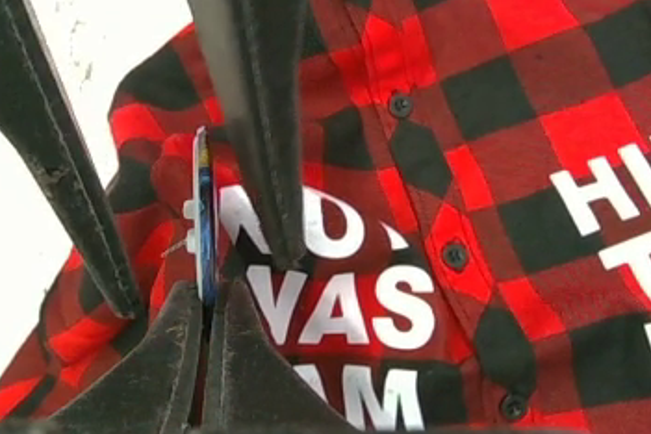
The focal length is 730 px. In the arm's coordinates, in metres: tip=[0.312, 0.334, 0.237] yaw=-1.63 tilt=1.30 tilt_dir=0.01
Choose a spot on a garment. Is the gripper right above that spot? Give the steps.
Garment: pixel (566, 56)
Spot straight below the gripper: (347, 428)
Gap right in the picture ≈ 0.124 m
Gap up in the picture ≈ 0.171 m
Picture right, in the arm's axes = (cos(yaw), sin(yaw)) = (cos(-1.63), sin(-1.63)) = (-0.059, -0.998)
Picture up, in the arm's axes = (-sin(yaw), cos(yaw)) = (0.998, -0.059)
Move = gap right × picture right + gap up × picture up = 0.124 × (-0.059, -0.998) + 0.171 × (0.998, -0.059) = (0.163, -0.134) m
New position = tip + move = (0.312, 0.334) + (0.163, -0.134) = (0.475, 0.200) m
Length of the move = √(0.163² + (-0.134)²) = 0.211 m
Lined up (within 0.02 m)? 0.211 ≥ 0.02, so no
